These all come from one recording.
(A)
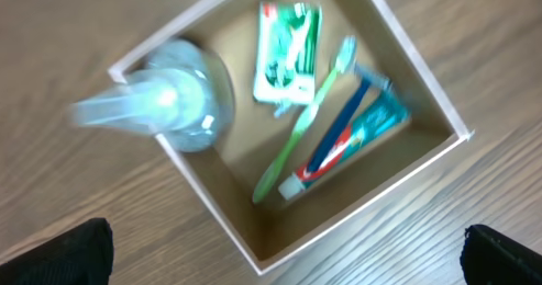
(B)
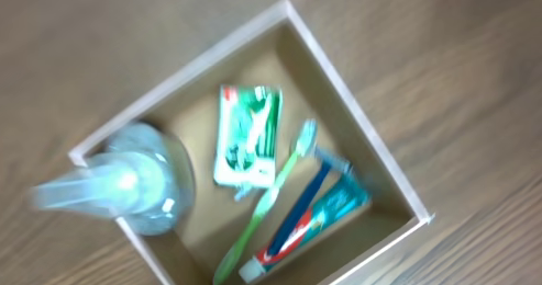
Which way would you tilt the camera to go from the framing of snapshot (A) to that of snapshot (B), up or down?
up
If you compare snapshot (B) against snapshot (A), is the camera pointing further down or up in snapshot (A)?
down
